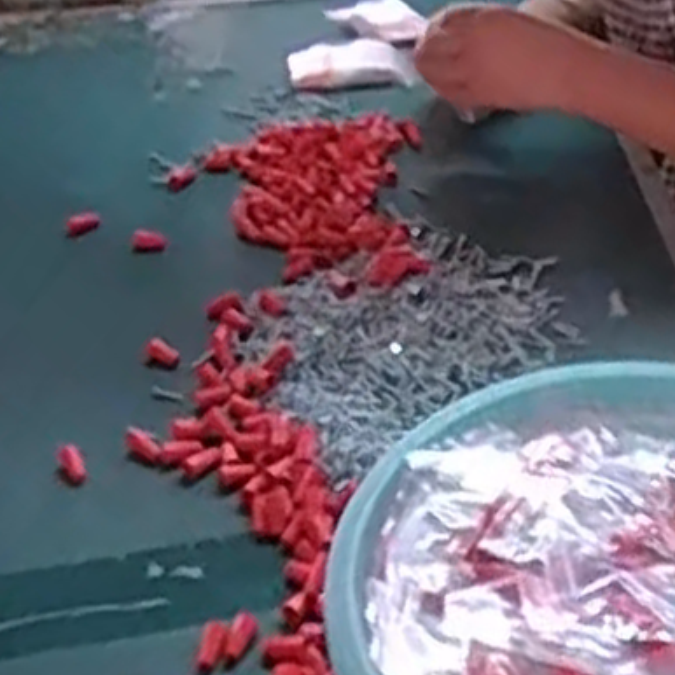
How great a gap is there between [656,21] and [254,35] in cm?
42.8

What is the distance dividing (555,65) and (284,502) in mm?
374

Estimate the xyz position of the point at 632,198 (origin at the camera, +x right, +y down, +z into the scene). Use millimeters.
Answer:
(220, -104, 963)

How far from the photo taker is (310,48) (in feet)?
3.931

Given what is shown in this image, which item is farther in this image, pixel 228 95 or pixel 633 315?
pixel 228 95

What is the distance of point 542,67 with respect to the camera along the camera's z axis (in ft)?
2.957

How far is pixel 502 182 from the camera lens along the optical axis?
40.12 inches

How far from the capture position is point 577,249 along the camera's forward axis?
0.932 meters

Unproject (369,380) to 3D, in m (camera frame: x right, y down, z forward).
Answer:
(0.020, 0.026, 0.806)

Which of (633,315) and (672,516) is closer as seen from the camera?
(672,516)

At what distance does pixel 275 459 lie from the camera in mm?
753

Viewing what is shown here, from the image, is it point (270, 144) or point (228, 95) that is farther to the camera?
point (228, 95)

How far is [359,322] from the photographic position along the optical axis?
0.858 m

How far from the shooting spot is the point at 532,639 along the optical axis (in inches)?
20.40

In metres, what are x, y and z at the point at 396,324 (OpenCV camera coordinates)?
(0.038, -0.009, 0.854)

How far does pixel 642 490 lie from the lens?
1.944ft

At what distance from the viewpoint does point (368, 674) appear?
513 millimetres

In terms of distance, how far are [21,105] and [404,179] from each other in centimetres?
36.0

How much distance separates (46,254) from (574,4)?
0.511 meters

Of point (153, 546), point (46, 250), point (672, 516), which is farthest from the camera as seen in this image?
point (46, 250)

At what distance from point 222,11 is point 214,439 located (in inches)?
25.82

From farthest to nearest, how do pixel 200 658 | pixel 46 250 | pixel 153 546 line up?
pixel 46 250, pixel 153 546, pixel 200 658

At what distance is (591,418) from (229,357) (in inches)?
10.71
